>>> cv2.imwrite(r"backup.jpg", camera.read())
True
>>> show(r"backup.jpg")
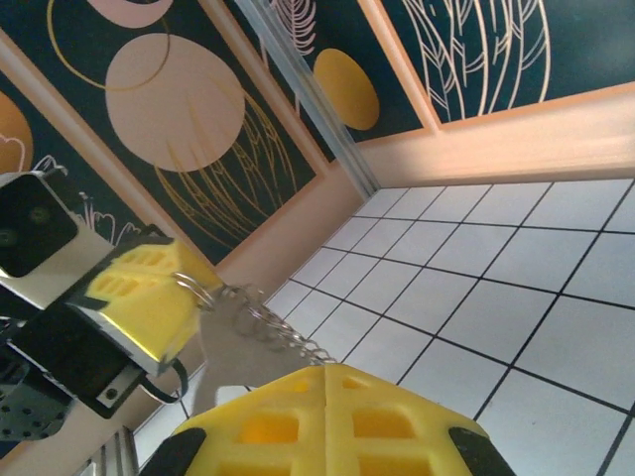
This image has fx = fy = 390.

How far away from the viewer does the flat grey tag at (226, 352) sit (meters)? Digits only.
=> 0.175
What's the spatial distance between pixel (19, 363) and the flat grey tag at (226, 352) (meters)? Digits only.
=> 0.201
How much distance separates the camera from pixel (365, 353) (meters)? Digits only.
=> 0.514
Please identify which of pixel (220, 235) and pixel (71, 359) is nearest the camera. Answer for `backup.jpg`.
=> pixel (71, 359)
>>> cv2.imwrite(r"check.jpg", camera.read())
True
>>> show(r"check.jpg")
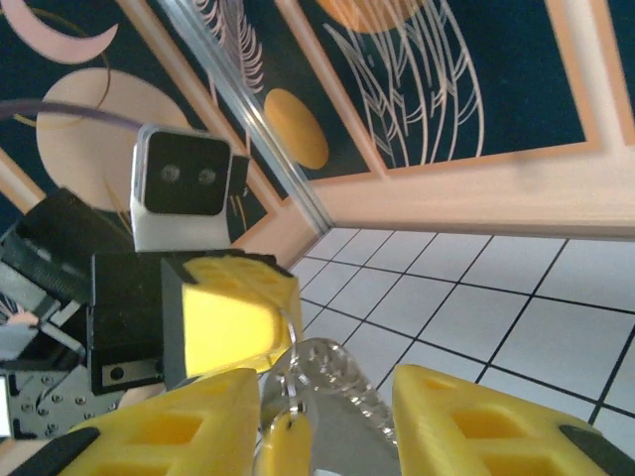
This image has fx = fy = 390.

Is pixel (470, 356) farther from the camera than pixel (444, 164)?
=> no
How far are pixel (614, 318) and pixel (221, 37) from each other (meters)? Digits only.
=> 0.754
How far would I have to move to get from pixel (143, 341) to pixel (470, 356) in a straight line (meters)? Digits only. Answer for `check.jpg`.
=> 0.347
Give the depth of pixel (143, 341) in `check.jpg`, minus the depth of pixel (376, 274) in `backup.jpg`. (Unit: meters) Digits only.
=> -0.462
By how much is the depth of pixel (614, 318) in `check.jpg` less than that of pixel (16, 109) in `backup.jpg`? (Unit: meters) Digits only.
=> 0.257
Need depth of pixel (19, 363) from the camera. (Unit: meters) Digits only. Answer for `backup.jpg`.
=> 0.275
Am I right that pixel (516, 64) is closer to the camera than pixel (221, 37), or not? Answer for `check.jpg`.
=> yes
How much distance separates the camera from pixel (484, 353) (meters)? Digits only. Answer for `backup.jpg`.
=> 0.411
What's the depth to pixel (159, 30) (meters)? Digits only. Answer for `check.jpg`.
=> 0.733
